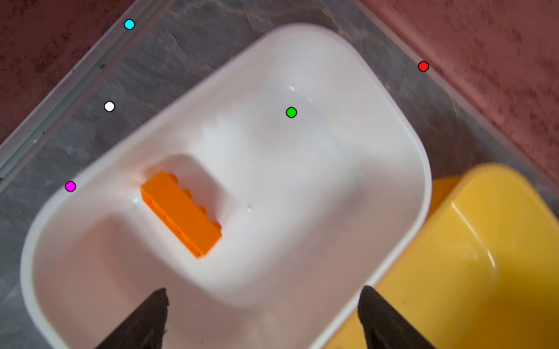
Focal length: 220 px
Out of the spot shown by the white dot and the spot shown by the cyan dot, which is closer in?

The spot shown by the white dot

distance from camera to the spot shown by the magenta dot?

0.113 meters

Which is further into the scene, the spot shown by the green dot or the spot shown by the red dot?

The spot shown by the red dot

